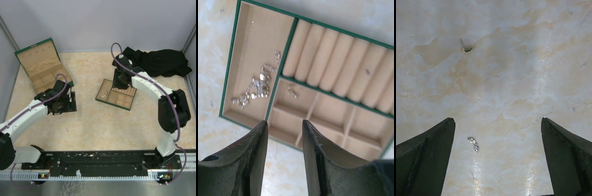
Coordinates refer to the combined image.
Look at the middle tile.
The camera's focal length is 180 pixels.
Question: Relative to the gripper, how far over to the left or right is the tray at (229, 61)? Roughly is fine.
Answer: 7cm left, approximately.

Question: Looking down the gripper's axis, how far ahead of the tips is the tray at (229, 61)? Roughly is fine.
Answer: Something like 9cm.

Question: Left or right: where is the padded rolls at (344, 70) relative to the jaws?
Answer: Right, judging by the image.

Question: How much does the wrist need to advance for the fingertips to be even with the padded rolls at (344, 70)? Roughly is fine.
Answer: About 6cm along the axis.

